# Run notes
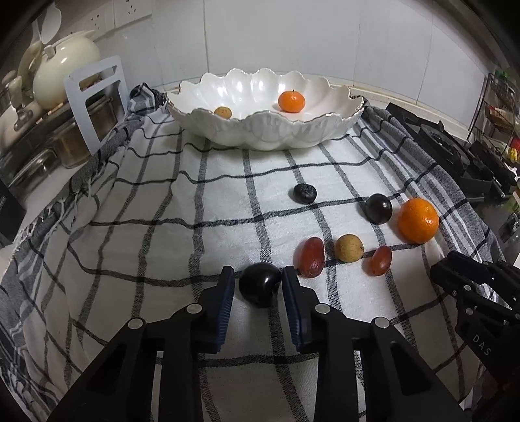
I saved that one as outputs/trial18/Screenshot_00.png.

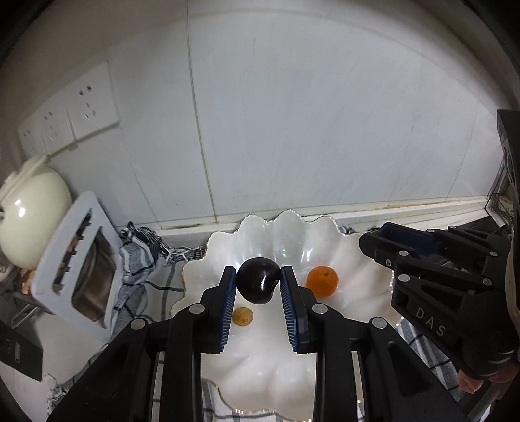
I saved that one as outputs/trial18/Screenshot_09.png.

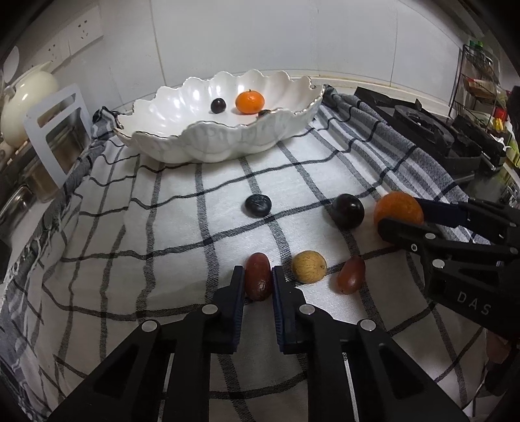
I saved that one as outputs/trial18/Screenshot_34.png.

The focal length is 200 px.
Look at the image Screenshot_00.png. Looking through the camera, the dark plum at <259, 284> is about 4.5 inches away.
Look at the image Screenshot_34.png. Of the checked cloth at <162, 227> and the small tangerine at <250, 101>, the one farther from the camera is the small tangerine.
